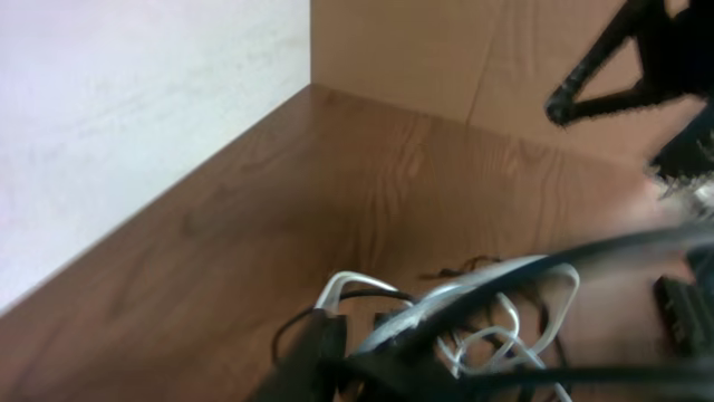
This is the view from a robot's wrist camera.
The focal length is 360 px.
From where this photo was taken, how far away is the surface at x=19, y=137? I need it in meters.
0.363 meters
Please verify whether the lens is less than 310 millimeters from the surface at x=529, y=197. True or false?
false
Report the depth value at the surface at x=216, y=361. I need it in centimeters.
37.8 centimeters
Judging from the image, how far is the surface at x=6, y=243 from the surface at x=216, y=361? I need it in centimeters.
25.4 centimeters
